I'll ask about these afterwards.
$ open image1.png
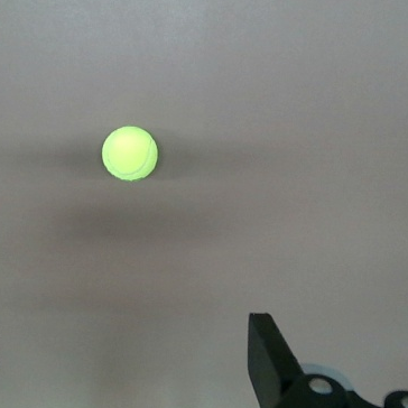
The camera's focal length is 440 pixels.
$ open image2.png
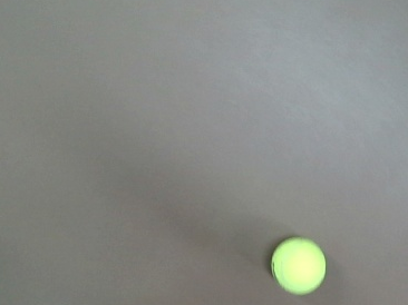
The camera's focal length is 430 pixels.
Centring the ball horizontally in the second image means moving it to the left.
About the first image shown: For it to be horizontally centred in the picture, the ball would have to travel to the right.
